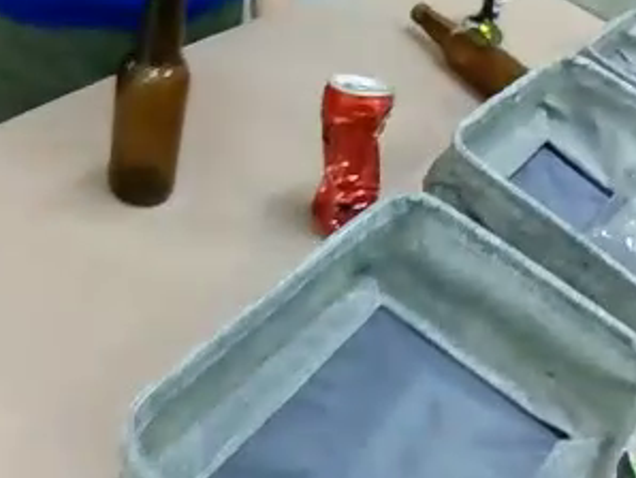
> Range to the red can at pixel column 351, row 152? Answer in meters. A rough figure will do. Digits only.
0.57
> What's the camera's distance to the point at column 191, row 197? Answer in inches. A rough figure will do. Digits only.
24
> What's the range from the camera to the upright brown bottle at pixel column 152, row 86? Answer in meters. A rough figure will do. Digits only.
0.52
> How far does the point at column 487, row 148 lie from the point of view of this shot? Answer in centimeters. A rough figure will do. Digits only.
69
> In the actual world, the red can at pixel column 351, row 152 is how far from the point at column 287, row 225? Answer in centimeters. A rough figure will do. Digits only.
8
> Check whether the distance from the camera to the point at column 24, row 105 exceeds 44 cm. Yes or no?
Yes
